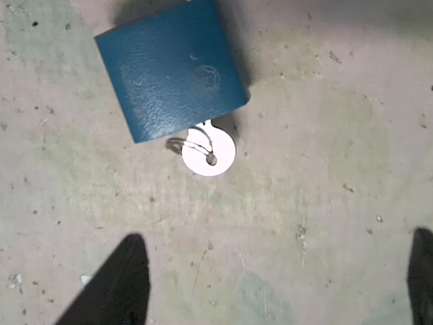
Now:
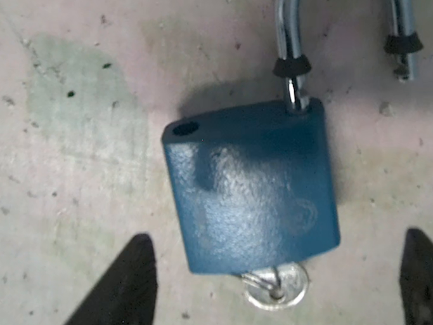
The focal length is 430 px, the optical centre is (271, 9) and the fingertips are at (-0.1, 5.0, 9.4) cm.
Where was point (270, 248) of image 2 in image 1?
[186, 108]
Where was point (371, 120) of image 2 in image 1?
[264, 5]
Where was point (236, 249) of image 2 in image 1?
[161, 114]
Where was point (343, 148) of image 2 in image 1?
[246, 32]
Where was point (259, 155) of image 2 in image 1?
[163, 34]
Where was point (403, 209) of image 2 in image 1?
[308, 78]
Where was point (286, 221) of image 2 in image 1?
[195, 85]
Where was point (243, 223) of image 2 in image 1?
[162, 91]
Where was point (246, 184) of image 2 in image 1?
[157, 58]
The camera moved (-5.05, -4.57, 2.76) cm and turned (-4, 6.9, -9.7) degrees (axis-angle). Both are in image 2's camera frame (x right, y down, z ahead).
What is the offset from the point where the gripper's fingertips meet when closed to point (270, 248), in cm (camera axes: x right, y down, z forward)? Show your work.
In image 1: (186, 108)
Lens distortion: small
Corrected for the turn = (186, 108) rotated by (4, -6.9, 9.7) degrees = (119, 59)
Parallax in y = 59 - 248 = -189 px
Pixels from centre = 59 - 9 = 50 px
Depth = (focal length · move down - pixels from centre · move ahead) / parallax = (430 · (-4.57) - 50 · 2.76) / (-189) = (-1965.1 - 138) / (-189) = -2103.1 / (-189) = 11.1 cm
Right of the camera ≈ 0.0 cm
Down from the camera ≈ 5.7 cm
From the fingertips = (right, down, depth) - fingertips = (0.0, 5.7, 11.1) - (-0.1, 5.0, 9.4) = (0.1, 0.7, 1.7) cm
If I closed now, would that point be between the fingertips? maybe
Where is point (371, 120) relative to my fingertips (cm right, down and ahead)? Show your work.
In image 1: (264, 5)
Lens distortion: small
Corrected for the turn = (264, 5) rotated by (4, -6.9, 9.7) degrees = (215, -31)
Parallax in x = 215 - 371 = -156 px
Pixels from centre = 215 - 271 = -56 px
Depth = (focal length · move right - pixels from centre · move ahead) / parallax = (430 · (-5.05) - (-56) · 2.76) / (-156) = (-2171.5 - (-154.56)) / (-156) = -2016.94 / (-156) = 12.9 cm
Right of the camera ≈ 3.0 cm
Down from the camera ≈ 3.1 cm
From the fingertips = (right, down, depth) - fingertips = (3.0, 3.1, 12.9) - (-0.1, 5.0, 9.4) = (3.1, -1.9, 3.5) cm
If I closed now, would that point be between the fingertips? no
